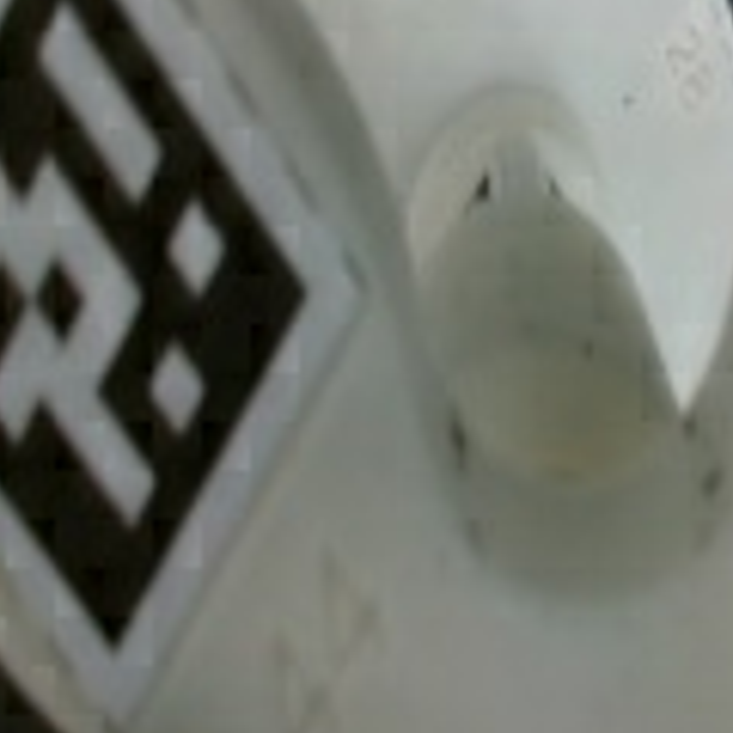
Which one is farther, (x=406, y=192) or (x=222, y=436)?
(x=406, y=192)

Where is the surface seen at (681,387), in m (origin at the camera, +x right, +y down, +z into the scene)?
(0.064, 0.003, 0.191)

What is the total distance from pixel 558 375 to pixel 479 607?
4.1cm

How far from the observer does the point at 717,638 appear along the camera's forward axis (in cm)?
6.5

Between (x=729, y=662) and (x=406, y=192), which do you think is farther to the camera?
(x=406, y=192)

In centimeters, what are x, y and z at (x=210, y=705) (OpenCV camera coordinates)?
(-1.1, 1.3, 7.0)

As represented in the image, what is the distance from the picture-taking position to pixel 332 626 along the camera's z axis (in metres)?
0.07

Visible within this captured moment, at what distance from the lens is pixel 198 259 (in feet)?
0.20

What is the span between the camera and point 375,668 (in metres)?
0.07

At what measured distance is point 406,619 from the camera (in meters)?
0.07

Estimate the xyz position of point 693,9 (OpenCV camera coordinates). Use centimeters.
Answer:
(6.3, -3.9, 17.9)

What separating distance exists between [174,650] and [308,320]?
0.02 meters

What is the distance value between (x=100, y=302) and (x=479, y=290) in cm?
7.0

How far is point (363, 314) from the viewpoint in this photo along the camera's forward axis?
6.2 cm

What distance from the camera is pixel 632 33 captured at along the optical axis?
18.2cm

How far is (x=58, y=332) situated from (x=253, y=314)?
0.040 feet

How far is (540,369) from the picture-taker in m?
0.10

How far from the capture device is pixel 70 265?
0.06 m

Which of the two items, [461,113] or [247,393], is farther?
[461,113]

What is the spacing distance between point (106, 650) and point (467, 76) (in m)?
0.13
